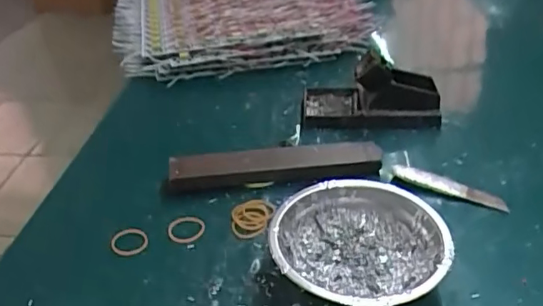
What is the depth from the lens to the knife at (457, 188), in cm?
48.1
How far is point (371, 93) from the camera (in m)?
0.54
